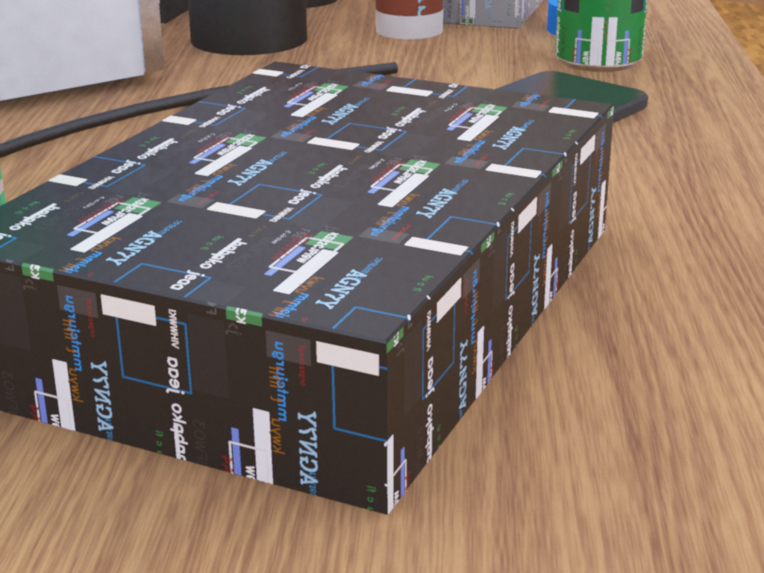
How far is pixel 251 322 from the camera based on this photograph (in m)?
0.36

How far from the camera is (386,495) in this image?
36.7cm

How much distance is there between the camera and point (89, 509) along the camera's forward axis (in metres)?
0.38

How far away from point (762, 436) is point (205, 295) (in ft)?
0.59

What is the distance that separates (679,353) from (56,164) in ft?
1.08

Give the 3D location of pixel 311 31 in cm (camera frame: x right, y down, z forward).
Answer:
(-4.7, -17.0, 85.9)

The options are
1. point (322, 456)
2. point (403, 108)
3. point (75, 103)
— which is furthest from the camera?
point (75, 103)

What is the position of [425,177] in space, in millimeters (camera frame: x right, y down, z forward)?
(15, -38, 455)

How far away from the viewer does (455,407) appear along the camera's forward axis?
409 millimetres

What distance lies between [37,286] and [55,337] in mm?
17

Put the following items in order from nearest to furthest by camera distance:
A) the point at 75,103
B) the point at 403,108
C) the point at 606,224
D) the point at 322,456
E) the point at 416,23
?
the point at 322,456, the point at 403,108, the point at 606,224, the point at 75,103, the point at 416,23

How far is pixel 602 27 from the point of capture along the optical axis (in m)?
0.75

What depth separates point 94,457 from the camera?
0.40 metres

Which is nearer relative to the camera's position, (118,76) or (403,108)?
(403,108)

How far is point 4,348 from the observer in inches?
16.15

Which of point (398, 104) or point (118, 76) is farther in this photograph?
point (118, 76)

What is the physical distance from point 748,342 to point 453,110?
150 millimetres

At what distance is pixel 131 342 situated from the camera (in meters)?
0.39

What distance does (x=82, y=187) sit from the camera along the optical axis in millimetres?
448

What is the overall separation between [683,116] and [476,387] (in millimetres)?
325

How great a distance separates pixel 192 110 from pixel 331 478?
0.21 meters

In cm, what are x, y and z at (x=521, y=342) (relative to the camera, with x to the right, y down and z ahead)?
(5.1, 2.0, 46.5)

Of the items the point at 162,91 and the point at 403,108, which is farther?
the point at 162,91
